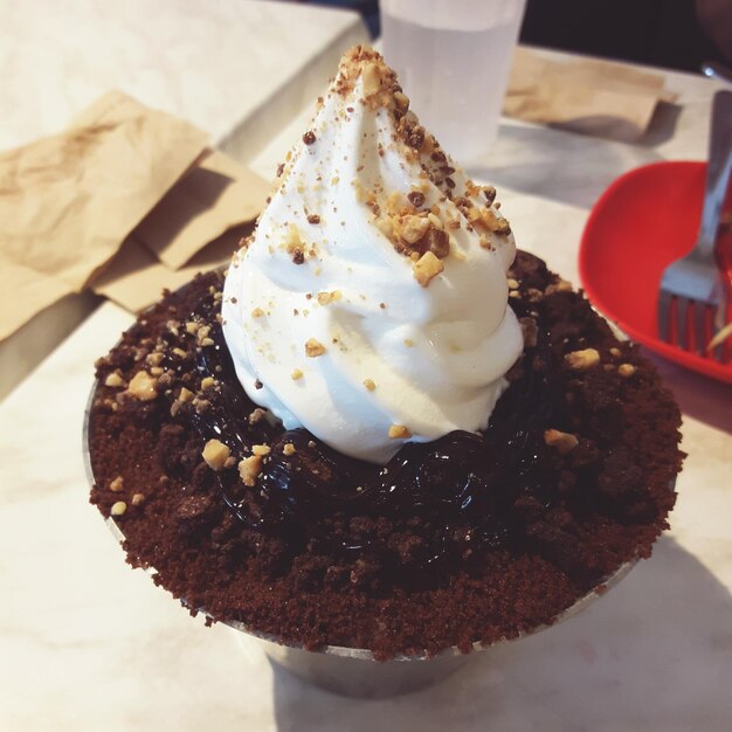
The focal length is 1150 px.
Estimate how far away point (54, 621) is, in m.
0.340
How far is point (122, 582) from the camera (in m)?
0.349
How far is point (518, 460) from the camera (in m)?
0.280
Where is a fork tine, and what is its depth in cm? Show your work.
Position in the image: (681, 320)
Endpoints: (679, 295), (684, 350)
Size in the image = sqrt((684 - 679)^2 + (350 - 295)^2) = 55 px
Real size ≈ 2.0 cm
Distance = focal length * real size / size in the image = 1150 * 2.0 / 55 = 41.8 cm
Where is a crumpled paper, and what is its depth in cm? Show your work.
Position in the image: (584, 95)
Endpoints: (509, 84), (672, 101)
Size in the image = sqrt((672 - 509)^2 + (101 - 84)^2) = 164 px
Real size ≈ 7.7 cm
Distance = focal length * real size / size in the image = 1150 * 7.7 / 164 = 54.0 cm
